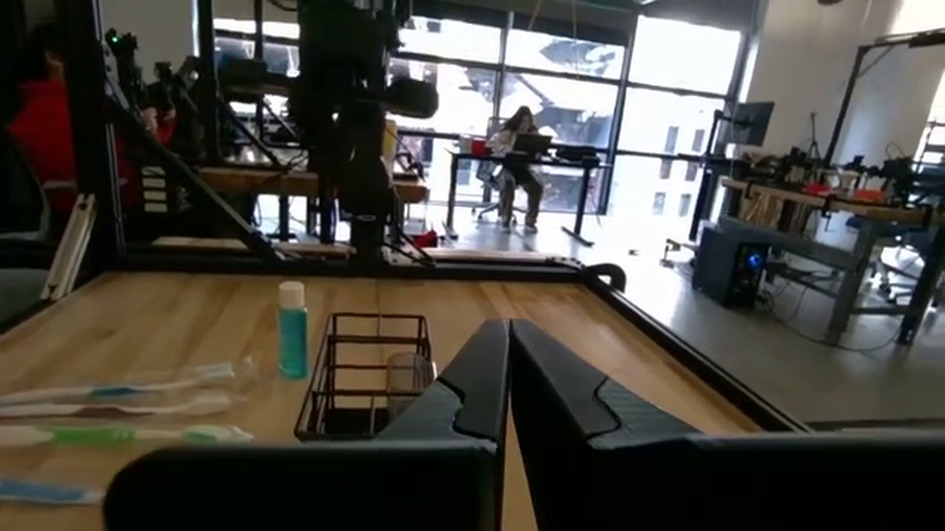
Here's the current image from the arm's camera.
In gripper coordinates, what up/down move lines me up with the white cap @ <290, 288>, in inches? Down 4.8 inches
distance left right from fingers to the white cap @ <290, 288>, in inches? Left 6.9 inches
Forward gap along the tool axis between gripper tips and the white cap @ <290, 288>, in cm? Approximately 30.5 centimeters
